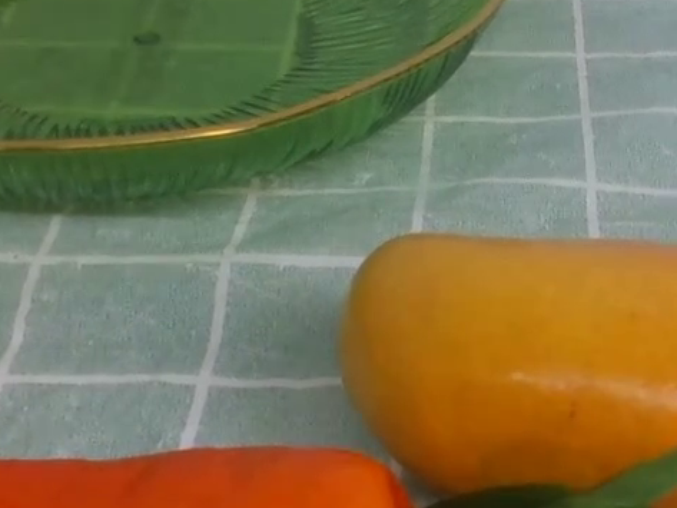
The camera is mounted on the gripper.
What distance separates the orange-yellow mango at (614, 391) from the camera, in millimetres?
242 millimetres
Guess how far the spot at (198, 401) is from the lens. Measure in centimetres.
31.4 centimetres
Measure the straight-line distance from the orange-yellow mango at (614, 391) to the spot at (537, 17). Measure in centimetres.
23.8 centimetres
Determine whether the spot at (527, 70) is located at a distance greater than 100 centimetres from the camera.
no
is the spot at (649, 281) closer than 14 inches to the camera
yes
